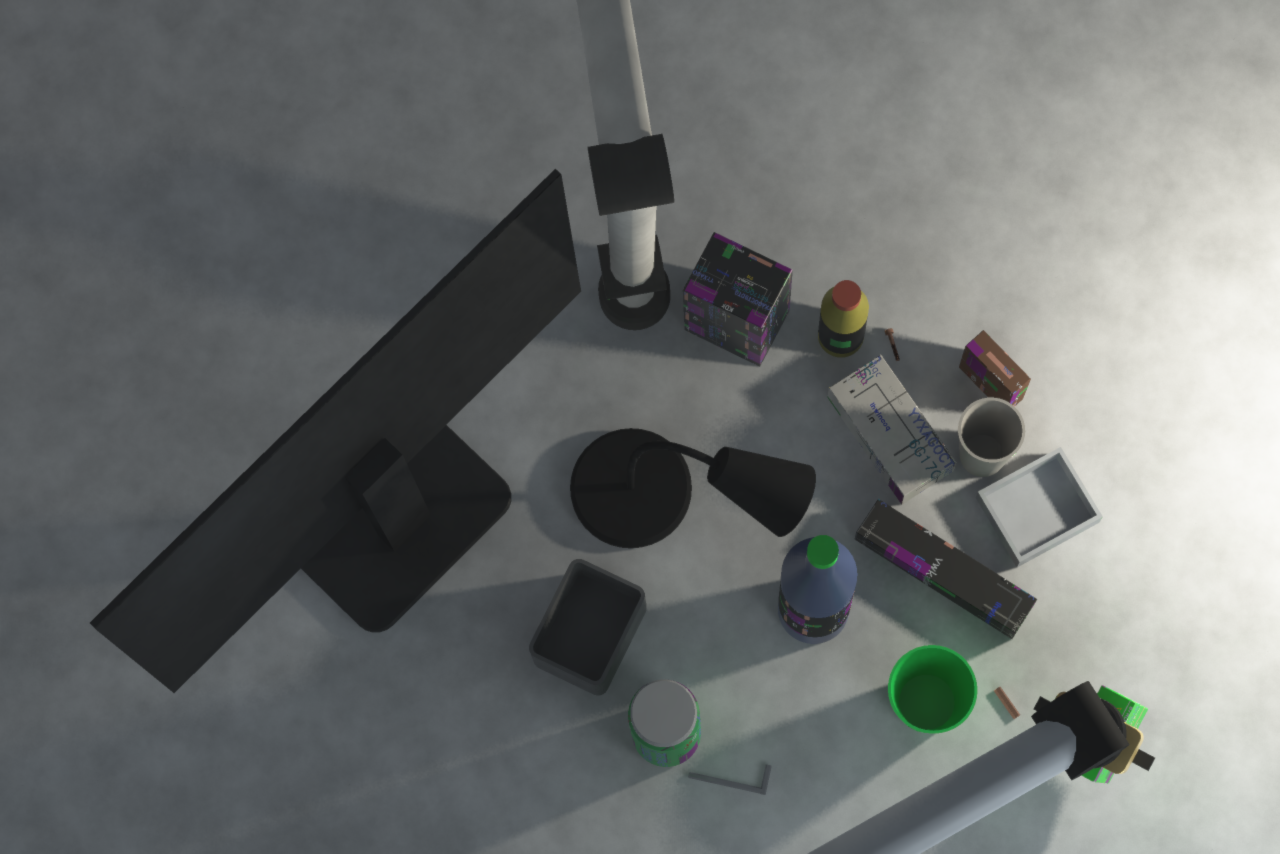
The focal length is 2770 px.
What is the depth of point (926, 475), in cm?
293.6
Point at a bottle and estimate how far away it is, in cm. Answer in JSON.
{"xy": [843, 319], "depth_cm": 289.8}
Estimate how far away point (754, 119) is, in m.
3.087
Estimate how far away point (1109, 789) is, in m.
2.889
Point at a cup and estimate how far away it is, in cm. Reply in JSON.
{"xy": [989, 435], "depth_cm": 298.2}
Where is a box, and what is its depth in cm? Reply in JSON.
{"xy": [737, 299], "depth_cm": 287.9}
